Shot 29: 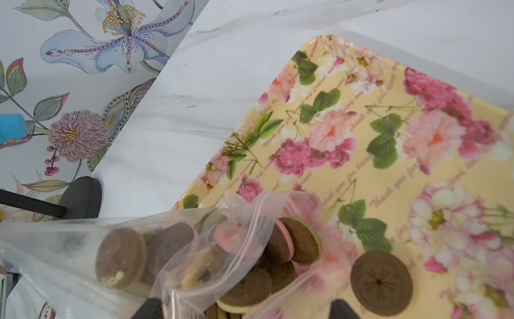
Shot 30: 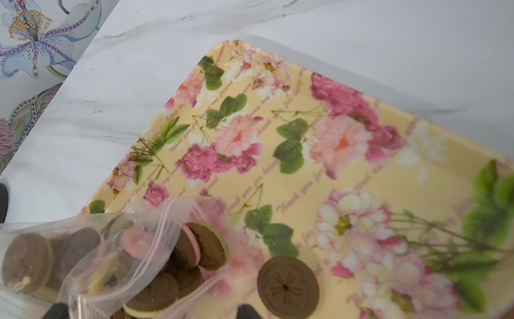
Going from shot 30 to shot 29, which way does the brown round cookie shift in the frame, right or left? right
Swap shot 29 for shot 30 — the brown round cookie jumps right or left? left
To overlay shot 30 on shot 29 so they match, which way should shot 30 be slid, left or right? right
